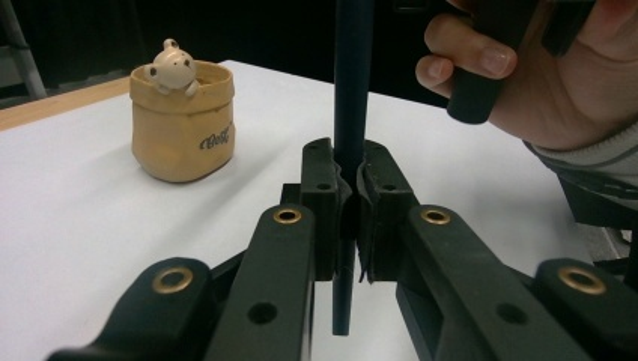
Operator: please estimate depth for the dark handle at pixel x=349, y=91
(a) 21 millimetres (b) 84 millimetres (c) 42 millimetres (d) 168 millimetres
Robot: (b) 84 millimetres
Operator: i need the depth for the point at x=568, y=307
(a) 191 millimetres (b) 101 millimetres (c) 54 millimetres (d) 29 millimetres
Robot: (c) 54 millimetres
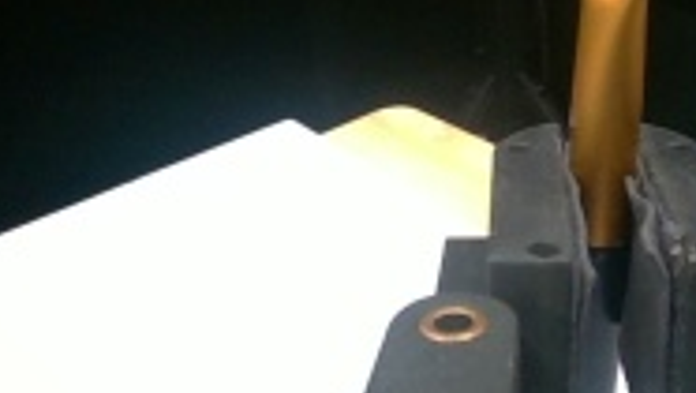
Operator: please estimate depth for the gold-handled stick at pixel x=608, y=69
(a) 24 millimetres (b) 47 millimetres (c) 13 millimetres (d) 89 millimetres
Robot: (d) 89 millimetres
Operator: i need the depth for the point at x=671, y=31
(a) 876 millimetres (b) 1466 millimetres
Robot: (b) 1466 millimetres
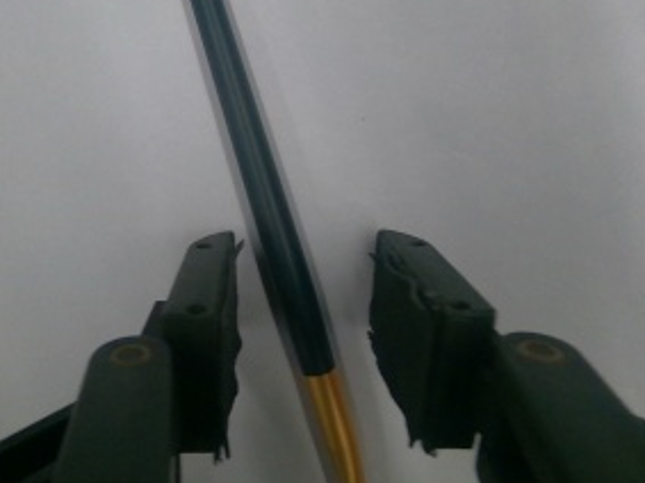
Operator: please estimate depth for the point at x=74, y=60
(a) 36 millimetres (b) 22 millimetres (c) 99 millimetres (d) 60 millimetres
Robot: (c) 99 millimetres
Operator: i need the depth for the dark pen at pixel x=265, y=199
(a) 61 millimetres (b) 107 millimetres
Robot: (b) 107 millimetres
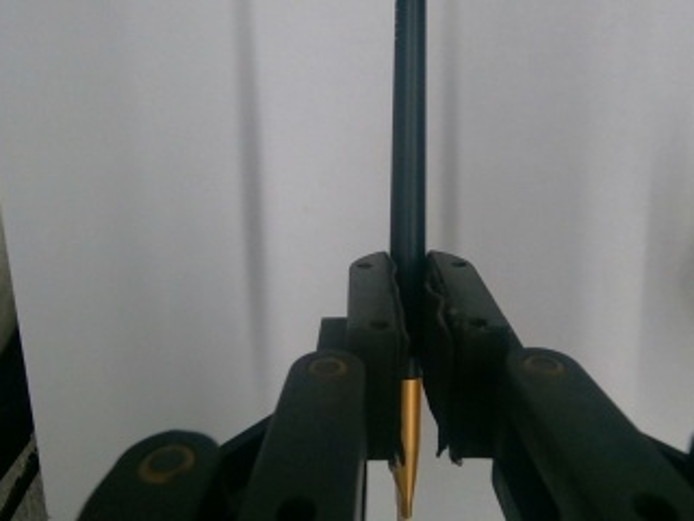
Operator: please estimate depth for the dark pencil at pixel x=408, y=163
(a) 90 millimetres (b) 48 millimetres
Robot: (a) 90 millimetres
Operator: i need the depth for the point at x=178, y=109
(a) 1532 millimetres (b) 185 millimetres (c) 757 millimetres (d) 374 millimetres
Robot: (b) 185 millimetres
